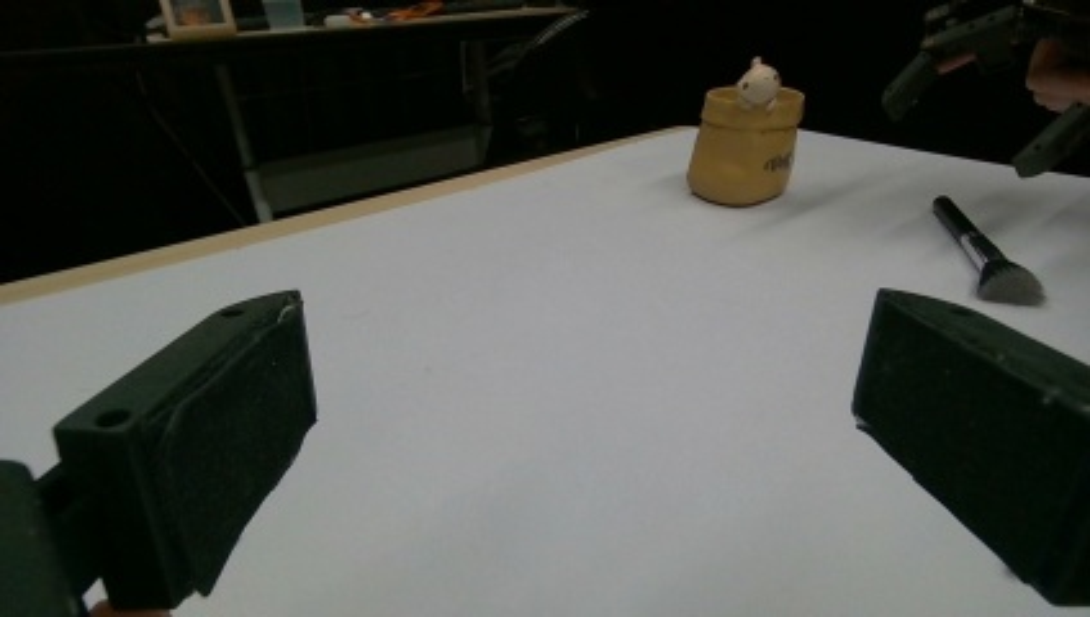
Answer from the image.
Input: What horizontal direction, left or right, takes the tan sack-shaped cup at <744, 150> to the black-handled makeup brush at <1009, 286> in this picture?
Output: right
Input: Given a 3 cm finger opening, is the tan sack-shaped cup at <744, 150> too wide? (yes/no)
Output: yes
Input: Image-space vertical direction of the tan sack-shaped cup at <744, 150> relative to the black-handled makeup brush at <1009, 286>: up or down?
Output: up
